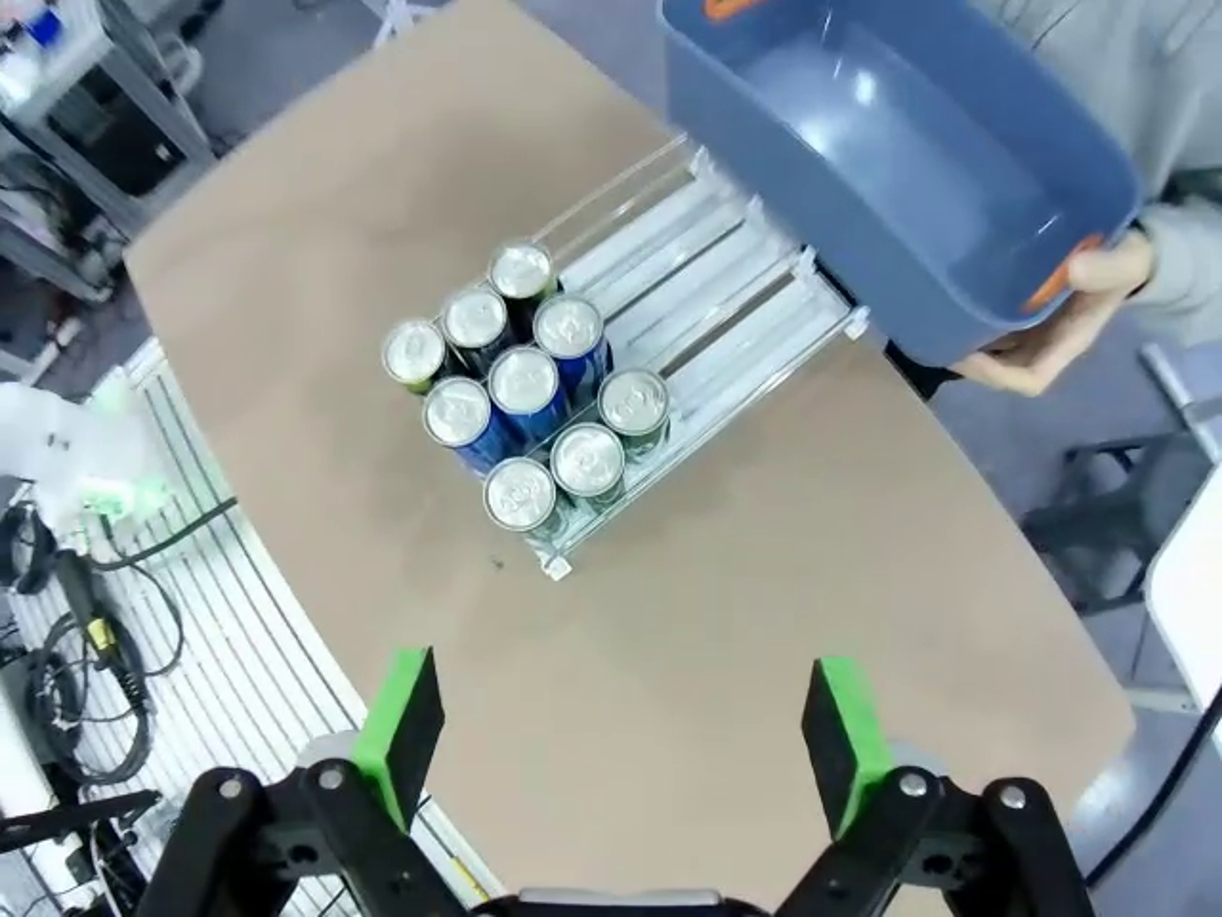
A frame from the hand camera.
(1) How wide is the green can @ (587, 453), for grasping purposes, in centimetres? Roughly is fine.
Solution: 5 cm
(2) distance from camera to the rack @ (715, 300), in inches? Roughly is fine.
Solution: 25 in
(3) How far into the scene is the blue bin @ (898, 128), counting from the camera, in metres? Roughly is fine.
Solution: 0.41 m
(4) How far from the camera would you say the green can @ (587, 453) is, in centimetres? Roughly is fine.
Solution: 48 cm
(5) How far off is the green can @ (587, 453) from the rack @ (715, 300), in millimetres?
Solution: 247 mm
